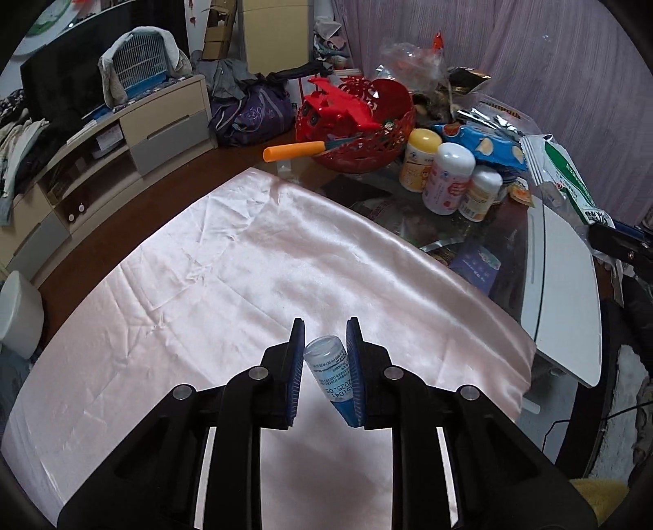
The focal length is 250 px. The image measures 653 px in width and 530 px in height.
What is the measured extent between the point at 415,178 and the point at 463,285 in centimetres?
19.5

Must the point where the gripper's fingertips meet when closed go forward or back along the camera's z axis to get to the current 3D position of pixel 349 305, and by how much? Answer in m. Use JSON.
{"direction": "forward", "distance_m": 0.134}

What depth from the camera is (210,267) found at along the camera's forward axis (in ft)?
0.946

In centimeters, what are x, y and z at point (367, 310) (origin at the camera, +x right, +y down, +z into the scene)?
(4.2, 5.1, 26.1)

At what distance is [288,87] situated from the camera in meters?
1.250

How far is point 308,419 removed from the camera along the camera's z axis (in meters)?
0.193

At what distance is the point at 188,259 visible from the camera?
296 millimetres

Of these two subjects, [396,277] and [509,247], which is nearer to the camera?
[396,277]

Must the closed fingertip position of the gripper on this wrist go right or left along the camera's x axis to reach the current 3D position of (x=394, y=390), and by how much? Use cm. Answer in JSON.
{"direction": "right", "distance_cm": 2.1}

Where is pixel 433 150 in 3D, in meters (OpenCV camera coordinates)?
(0.155, -0.163, 0.317)

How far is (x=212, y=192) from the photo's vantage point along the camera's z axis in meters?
0.378

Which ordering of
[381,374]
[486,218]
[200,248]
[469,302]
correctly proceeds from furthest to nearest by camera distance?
1. [486,218]
2. [200,248]
3. [469,302]
4. [381,374]

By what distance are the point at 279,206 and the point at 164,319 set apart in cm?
21.6

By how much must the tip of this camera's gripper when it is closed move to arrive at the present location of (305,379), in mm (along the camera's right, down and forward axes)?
(-20, 75, 86)

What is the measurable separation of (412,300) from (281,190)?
0.785 feet

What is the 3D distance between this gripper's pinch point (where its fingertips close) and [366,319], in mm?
133

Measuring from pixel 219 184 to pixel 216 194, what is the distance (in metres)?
0.801

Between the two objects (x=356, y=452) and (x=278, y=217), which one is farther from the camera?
(x=278, y=217)

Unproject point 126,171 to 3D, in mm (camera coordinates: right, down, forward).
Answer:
(-1107, -503, 985)

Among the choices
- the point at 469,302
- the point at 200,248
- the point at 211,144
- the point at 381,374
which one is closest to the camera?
the point at 381,374

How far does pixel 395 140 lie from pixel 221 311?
12.93 inches

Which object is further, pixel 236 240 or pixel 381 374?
pixel 236 240

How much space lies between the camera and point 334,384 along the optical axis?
0.109 metres

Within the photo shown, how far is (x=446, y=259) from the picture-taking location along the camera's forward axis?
0.464 m

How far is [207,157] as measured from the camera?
121.0cm

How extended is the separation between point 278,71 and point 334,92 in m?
1.351

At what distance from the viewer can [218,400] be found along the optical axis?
0.225 ft
